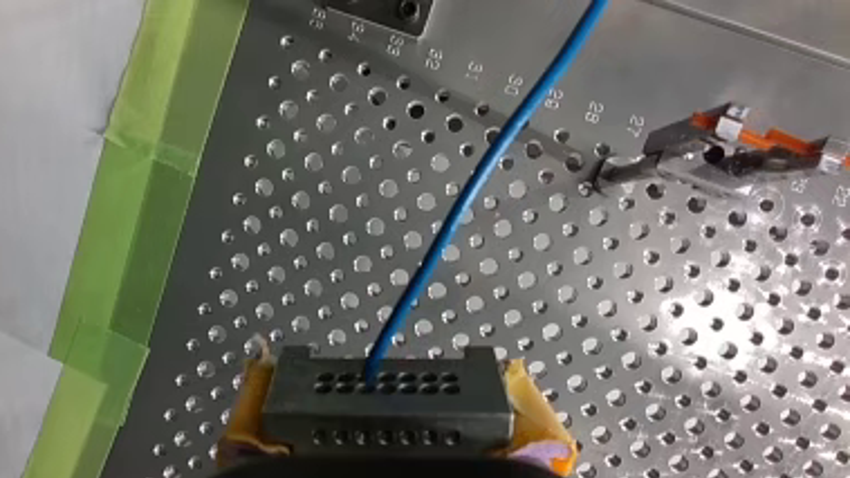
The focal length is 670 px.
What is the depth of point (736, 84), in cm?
31.3
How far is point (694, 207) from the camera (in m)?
0.32
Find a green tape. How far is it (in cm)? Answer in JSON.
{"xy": [185, 46], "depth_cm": 33.6}
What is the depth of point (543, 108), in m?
0.32
